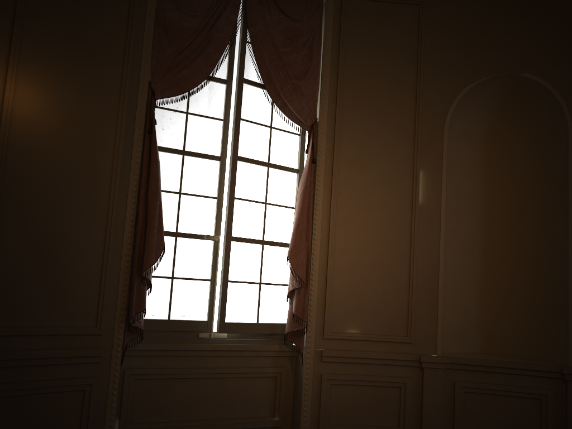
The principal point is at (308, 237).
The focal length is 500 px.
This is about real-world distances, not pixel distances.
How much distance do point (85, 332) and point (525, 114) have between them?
379 cm

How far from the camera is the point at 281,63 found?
3.91 m

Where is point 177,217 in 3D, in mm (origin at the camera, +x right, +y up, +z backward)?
(-975, 147, -3673)

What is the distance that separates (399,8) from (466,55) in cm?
68

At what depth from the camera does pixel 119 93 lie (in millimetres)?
3280

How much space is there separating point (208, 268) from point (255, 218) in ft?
1.74

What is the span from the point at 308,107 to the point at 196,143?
924mm

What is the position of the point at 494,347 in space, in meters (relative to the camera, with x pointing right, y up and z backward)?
(1.56, -0.93, -4.18)

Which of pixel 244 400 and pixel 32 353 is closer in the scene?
pixel 32 353

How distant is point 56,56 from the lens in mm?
3030

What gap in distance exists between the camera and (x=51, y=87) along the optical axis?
9.84 feet

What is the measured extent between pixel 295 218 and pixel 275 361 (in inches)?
45.2

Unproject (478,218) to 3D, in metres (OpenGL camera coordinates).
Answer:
(1.47, 0.16, -4.31)

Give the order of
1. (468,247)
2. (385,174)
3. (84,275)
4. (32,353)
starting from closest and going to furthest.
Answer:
(32,353), (84,275), (385,174), (468,247)

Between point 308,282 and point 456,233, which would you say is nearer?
point 308,282

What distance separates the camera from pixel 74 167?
3078 mm

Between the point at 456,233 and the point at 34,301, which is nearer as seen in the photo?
the point at 34,301

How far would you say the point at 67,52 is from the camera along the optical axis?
308 centimetres

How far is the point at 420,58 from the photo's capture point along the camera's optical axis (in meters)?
4.06

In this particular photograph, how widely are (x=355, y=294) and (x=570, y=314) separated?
158 centimetres

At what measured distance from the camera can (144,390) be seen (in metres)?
3.49

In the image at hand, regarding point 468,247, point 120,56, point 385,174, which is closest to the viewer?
point 120,56

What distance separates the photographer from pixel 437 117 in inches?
158
